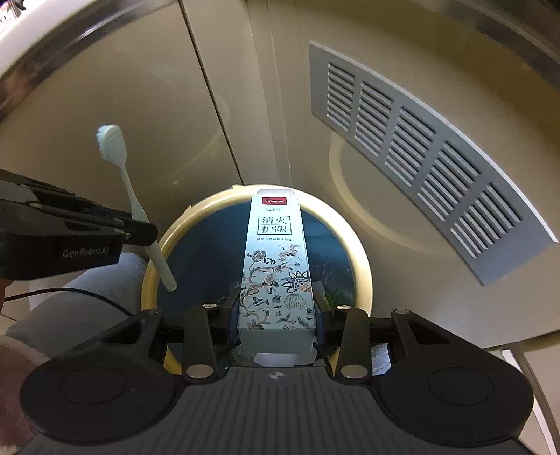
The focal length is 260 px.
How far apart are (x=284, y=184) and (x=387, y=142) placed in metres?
0.30

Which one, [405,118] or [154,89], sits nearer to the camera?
[405,118]

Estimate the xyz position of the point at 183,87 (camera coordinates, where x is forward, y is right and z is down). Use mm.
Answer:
(252, -108, -167)

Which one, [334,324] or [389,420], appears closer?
[389,420]

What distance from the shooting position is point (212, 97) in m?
0.29

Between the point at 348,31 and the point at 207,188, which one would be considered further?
the point at 207,188

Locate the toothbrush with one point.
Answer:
[135, 203]

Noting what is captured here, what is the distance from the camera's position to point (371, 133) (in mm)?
199

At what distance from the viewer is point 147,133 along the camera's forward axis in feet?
0.88

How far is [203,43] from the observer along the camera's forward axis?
0.22m

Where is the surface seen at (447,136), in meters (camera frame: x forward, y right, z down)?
(0.132, 0.107, -0.061)

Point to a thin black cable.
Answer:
(69, 289)

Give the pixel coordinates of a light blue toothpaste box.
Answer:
(275, 259)

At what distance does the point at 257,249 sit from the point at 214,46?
9.44 inches

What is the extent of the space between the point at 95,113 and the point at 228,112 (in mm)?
173

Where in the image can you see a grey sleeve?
(88, 298)

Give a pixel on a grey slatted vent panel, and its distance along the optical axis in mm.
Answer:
(420,147), 159 mm

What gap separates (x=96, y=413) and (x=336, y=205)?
347mm

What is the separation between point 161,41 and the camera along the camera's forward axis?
0.19 m

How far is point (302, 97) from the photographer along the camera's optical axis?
25.8 centimetres

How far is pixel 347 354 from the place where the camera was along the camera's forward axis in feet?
0.21

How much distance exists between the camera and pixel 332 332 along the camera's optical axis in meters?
0.09
